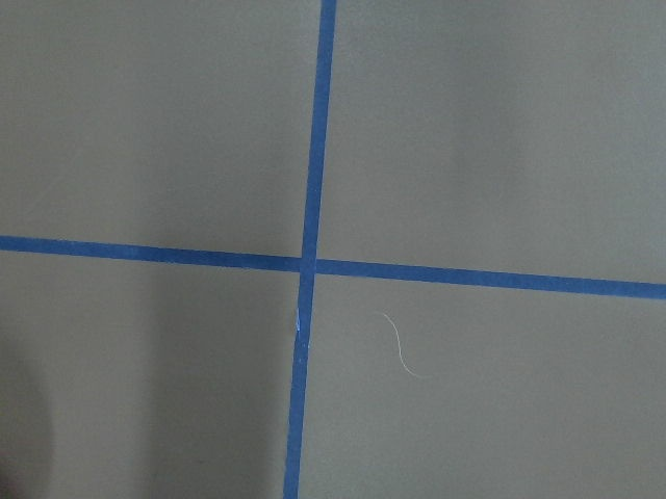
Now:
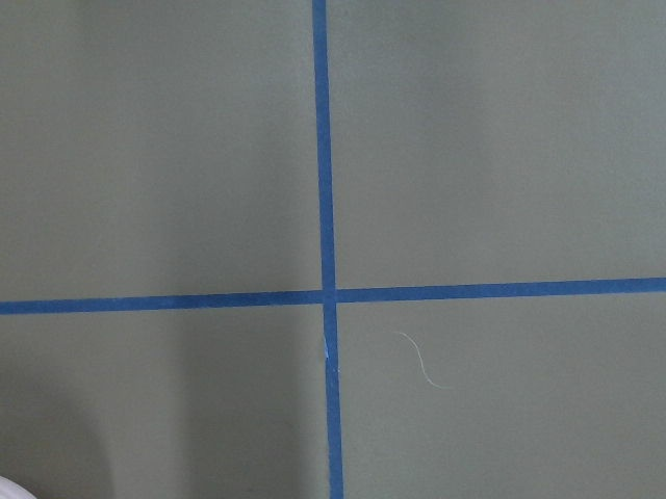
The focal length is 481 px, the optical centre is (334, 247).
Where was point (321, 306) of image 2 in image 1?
[297, 274]
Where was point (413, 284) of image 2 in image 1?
[401, 262]
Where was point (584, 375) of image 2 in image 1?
[572, 381]
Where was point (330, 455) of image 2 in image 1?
[290, 435]
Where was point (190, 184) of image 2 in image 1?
[169, 124]
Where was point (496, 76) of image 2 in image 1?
[522, 42]
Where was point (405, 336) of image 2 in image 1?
[385, 317]
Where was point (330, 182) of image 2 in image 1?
[323, 140]
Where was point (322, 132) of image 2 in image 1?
[320, 83]
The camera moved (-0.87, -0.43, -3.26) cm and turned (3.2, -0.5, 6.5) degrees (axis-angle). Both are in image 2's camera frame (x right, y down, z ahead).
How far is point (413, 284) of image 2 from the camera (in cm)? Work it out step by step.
Match in image 1: (401, 262)
Lens distortion: small
Without the rotation = (401, 262) rotated by (-3.2, 0.5, -6.5) degrees = (408, 281)
Parallax in x = 408 - 413 = -5 px, too small to triangulate
Depth by eye ≈ 35.7 cm
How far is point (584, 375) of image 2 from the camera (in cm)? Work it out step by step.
Match in image 1: (572, 381)
Lens distortion: small
Without the rotation = (572, 381) rotated by (-3.2, 0.5, -6.5) degrees = (597, 382)
Parallax in x = 597 - 584 = 13 px
Pixels from centre = 597 - 334 = 263 px
Depth = (focal length * move right - pixels from centre * move ahead) / parallax = (481 * (-0.87) - 263 * (-3.26)) / 13 = (-418.47 - (-857.38)) / 13 = 438.91 / 13 = 33.8 cm
